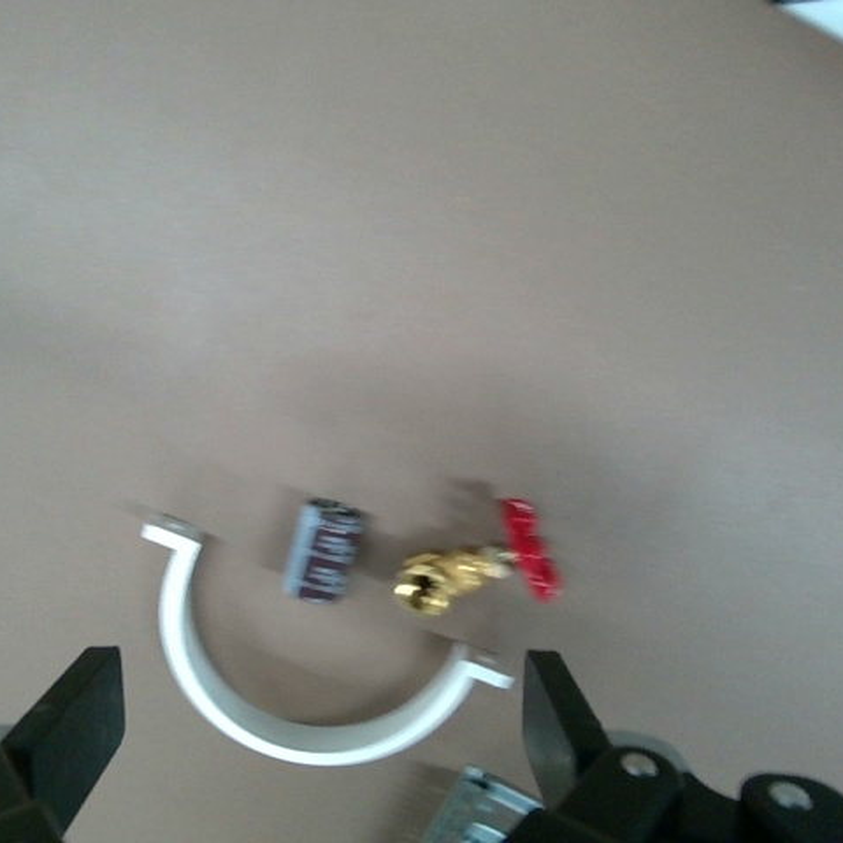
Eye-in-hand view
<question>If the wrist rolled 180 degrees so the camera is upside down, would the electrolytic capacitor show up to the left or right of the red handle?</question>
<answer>right</answer>
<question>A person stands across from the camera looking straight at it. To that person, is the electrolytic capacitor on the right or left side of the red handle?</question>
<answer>right</answer>
